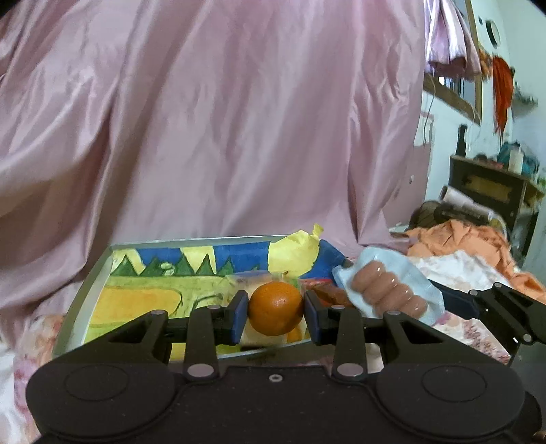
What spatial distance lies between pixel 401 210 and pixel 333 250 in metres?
0.593

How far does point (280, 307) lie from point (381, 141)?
1.886 feet

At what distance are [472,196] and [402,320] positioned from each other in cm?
110.1

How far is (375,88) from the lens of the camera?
0.544 metres

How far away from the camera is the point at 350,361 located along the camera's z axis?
0.062 m

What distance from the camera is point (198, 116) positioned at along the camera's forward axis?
402 mm

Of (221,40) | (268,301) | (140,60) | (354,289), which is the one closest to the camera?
(268,301)

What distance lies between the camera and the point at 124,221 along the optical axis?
0.379m

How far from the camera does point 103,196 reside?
0.274 m

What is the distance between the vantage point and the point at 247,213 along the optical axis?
466 millimetres

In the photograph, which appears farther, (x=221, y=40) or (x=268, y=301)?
(x=221, y=40)

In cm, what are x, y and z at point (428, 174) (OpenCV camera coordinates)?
(60.0, -23.7, 84.9)

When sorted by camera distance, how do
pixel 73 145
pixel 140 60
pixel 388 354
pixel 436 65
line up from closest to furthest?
pixel 388 354 → pixel 73 145 → pixel 140 60 → pixel 436 65

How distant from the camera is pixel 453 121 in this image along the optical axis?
0.814 metres

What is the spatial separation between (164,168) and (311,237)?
0.283 meters

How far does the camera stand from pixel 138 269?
1.128 ft

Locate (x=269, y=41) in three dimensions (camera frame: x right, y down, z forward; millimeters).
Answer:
(-10, -345, 360)

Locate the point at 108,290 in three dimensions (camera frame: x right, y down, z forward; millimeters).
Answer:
(-222, 73, 282)

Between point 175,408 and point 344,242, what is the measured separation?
0.618 meters

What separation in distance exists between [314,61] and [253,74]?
0.119m

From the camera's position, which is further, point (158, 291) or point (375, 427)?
point (158, 291)

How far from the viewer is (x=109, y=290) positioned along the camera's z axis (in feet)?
0.931

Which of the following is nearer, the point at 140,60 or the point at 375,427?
the point at 375,427
